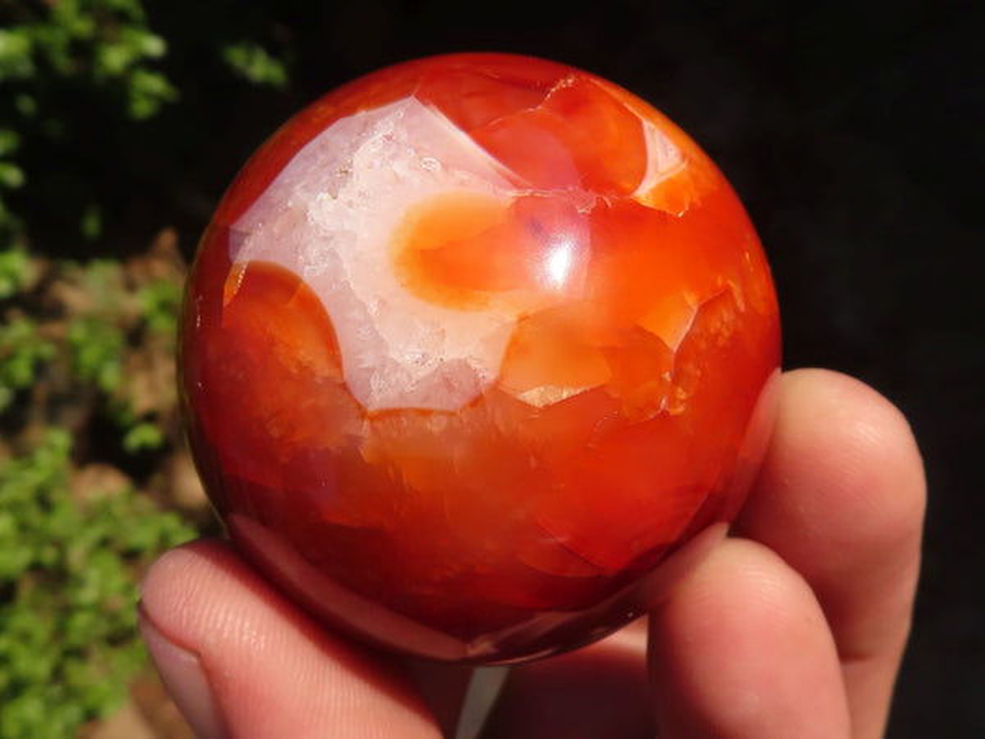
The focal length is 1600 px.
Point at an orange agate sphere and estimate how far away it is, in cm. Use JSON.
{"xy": [476, 355], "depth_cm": 13.1}
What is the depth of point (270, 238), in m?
0.138
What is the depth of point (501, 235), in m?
0.133
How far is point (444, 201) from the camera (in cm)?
13.5
